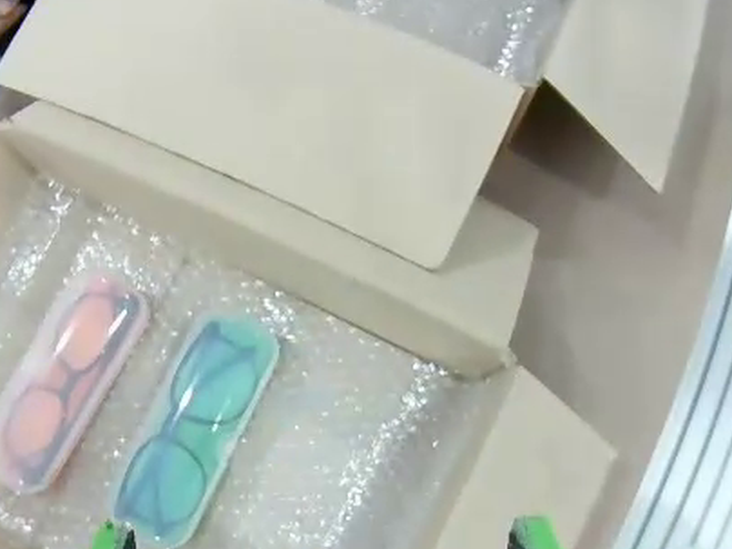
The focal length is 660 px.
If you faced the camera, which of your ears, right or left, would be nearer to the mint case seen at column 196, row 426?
Right
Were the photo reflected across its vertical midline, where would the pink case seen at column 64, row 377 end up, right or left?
Right
